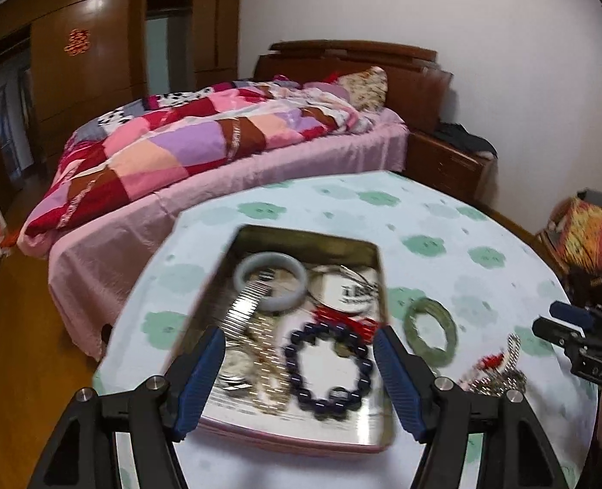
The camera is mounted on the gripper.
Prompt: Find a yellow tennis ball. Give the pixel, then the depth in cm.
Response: no yellow tennis ball in view

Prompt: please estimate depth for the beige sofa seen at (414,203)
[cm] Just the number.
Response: beige sofa not visible

Prompt: Where in the image can you see a patchwork quilt?
Response: (209,144)

